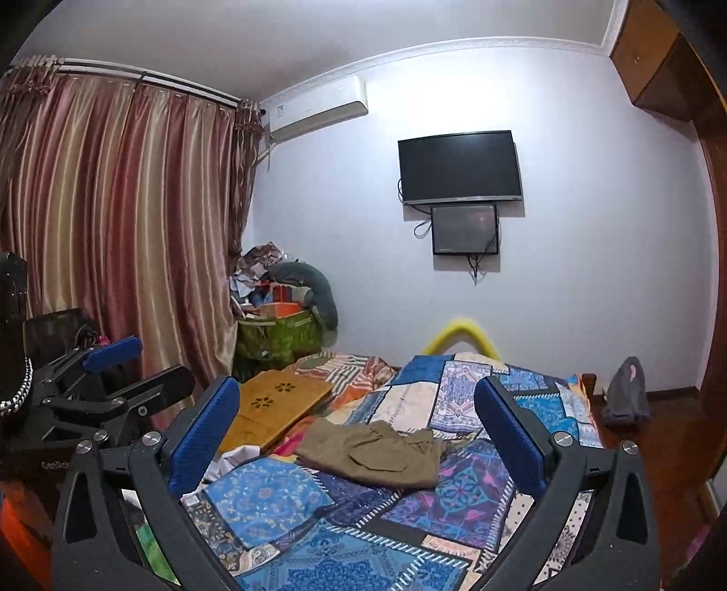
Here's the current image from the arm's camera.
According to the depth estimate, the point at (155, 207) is 1.34 metres from the camera.
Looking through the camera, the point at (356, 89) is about 1.51 metres away.
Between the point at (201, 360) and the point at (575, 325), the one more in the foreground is the point at (575, 325).
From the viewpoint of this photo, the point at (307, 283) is 1.89 metres away.
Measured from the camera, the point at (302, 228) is 2.03 metres away.
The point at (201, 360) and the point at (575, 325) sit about 2.33 metres from each other.
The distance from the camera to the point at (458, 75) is 1.31 metres.
